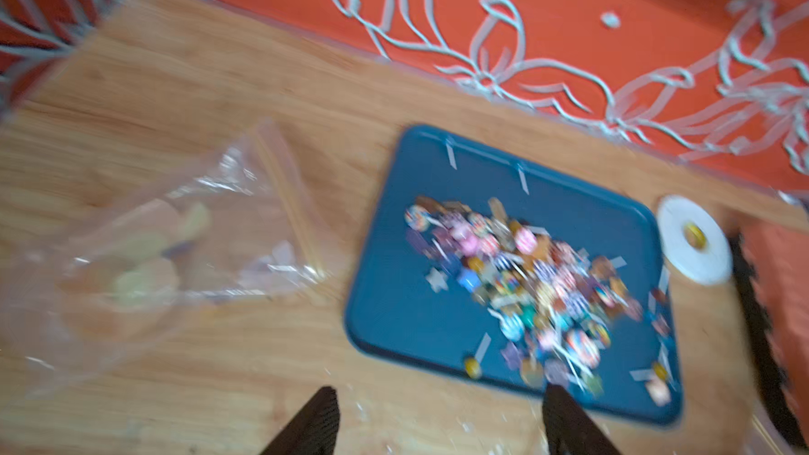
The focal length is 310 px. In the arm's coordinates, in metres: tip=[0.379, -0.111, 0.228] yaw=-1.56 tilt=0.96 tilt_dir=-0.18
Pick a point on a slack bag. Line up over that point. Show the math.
Slack bag: pixel (151, 255)
Spot straight below the gripper: (377, 393)
Gap right in the picture: about -0.212 m
Gap up in the picture: about 0.105 m
Picture right, in the arm's axes = (cos(yaw), sin(yaw)) = (cos(-1.56), sin(-1.56)) = (0.011, -1.000)
Picture up, in the arm's axes = (-sin(yaw), cos(yaw)) = (1.000, 0.011)
Move = gap right * picture right + gap up * picture up = -0.212 * (0.011, -1.000) + 0.105 * (1.000, 0.011) = (0.103, 0.213) m
New position = tip + move = (0.379, -0.111) + (0.103, 0.213) = (0.482, 0.102) m
Distance to move = sqrt(0.103^2 + 0.213^2) = 0.237 m
Already lined up (within 0.02 m)? 0.237 >= 0.02, so no
